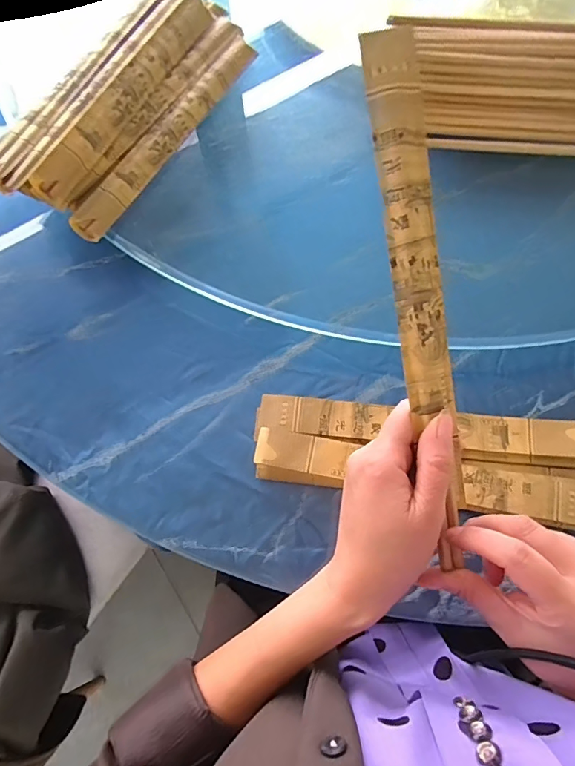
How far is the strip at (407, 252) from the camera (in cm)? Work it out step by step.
Opposite edges: (386, 28), (438, 415)
True size ≈ 22.1 cm
Size in the image = √((438 − 386)² + (415 − 28)²) = 390 px
Focal length ≈ 440 px
Depth = focal length × true size / size in the image = 440 × 22.1 / 390 = 24.9 cm
